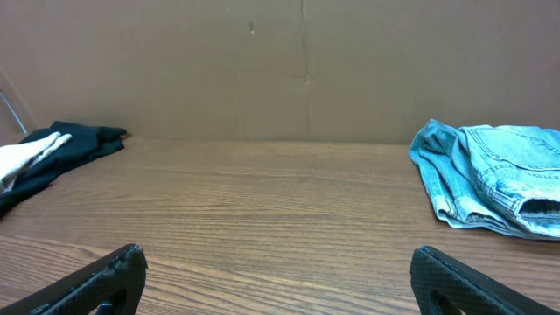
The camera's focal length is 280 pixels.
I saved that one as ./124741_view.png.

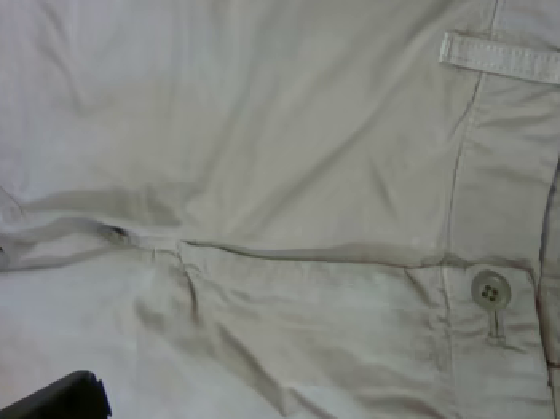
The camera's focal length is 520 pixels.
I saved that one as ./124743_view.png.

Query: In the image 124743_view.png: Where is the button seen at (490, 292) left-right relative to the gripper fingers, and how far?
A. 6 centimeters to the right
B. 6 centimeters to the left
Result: A.
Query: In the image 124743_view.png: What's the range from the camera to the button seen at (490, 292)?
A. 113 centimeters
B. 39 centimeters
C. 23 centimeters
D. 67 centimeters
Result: C.
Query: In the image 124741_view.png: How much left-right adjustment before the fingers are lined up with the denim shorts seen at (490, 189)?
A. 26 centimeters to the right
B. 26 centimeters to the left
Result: A.
